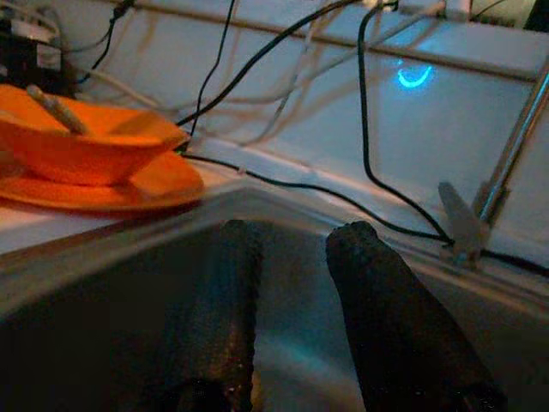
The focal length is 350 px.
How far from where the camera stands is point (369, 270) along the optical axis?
0.078 meters

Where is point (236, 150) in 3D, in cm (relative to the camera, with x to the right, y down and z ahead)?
(-5.7, -7.8, 52.0)

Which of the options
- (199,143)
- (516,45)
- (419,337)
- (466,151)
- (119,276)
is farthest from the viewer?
(199,143)

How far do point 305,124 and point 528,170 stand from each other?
26.9 cm

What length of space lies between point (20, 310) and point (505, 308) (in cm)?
38.5

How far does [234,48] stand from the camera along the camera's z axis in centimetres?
48.9

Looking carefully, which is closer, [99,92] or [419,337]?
[419,337]

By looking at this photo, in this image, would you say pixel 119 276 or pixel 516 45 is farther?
pixel 516 45

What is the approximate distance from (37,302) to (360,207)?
0.360 meters

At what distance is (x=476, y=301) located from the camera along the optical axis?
0.333 metres

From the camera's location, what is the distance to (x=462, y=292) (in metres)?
0.337

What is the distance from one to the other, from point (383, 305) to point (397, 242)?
342 millimetres

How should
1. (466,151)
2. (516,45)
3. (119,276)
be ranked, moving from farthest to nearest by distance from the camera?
(466,151), (516,45), (119,276)

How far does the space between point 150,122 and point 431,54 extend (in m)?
0.334

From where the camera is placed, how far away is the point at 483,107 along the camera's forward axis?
1.252 feet

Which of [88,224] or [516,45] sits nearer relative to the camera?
[88,224]

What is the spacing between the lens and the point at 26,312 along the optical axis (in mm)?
179

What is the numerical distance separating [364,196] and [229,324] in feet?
1.340

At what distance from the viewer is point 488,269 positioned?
1.218ft

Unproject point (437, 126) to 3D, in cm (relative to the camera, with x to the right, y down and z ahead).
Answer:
(19.5, -9.0, 40.4)

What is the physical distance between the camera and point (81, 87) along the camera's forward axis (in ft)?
2.019

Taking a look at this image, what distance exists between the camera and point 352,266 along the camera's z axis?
0.084 meters

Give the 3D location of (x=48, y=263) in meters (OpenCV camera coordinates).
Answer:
(-0.137, 0.037, 0.207)
